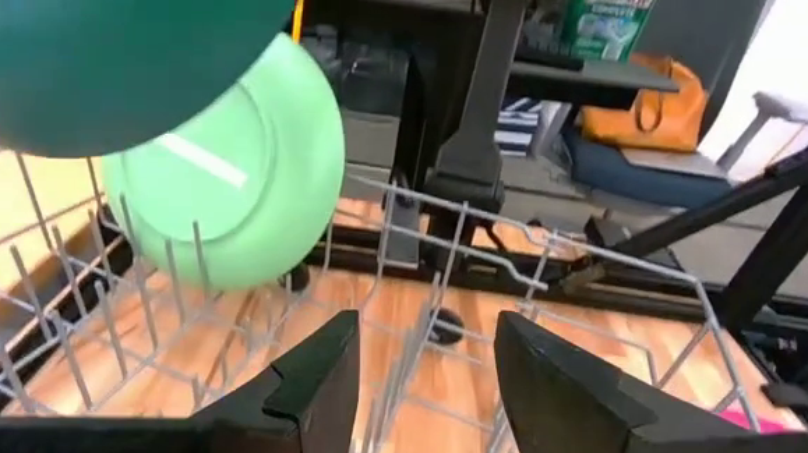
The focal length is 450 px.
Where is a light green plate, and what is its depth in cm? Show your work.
Position in the image: (242, 183)
Opposite edges: (143, 251), (339, 113)
Span in pixels = √((339 - 143)² + (251 - 113)²) = 240 px
Actual span ≈ 18.1 cm
Distance = focal length × actual span / span in pixels = 450 × 18.1 / 240 = 33.9 cm
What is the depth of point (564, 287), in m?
0.526
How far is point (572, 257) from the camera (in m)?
0.579
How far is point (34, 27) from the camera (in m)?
0.109
